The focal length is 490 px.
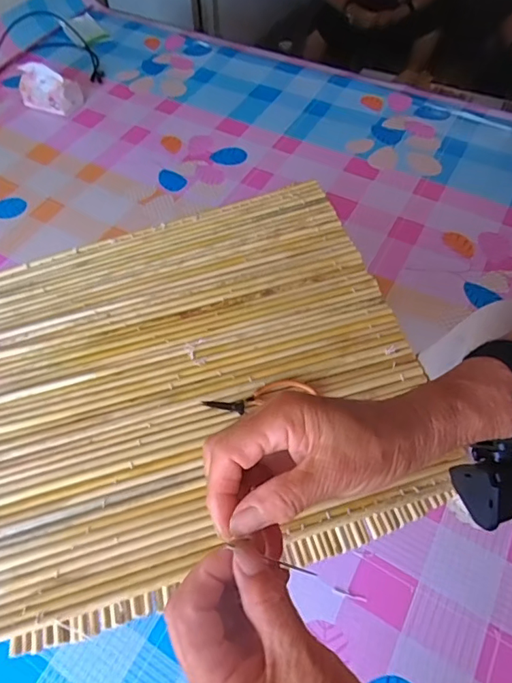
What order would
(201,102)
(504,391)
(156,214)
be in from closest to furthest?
(504,391) < (156,214) < (201,102)

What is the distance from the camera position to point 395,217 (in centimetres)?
98.3

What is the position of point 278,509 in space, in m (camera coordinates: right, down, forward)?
(0.011, 0.081, 0.240)

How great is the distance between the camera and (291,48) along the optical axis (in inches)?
85.46

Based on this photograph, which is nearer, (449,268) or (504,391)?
(504,391)

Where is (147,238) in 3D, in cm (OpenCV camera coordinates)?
(-14.4, -13.6, 63.5)

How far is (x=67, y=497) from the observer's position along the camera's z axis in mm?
460

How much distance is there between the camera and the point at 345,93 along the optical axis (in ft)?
3.847

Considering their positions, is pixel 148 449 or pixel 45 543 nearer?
pixel 45 543

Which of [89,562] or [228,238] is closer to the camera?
[89,562]

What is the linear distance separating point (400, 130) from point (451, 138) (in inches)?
4.39

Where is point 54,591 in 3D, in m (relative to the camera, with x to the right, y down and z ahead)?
(-0.171, 0.210, 0.418)

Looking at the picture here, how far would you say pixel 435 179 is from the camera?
1.038 meters

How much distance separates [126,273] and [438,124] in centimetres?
85.0

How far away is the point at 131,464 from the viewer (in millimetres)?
481

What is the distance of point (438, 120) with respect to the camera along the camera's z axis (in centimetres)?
109.5

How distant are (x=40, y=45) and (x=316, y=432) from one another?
153.3 cm

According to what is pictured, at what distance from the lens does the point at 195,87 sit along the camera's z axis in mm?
1240

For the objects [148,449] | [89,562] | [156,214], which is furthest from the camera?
[156,214]

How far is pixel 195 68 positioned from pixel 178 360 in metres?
1.067

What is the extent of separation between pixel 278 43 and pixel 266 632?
246.0cm

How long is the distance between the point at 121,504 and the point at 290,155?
2.919ft

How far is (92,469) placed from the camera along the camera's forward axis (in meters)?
0.477
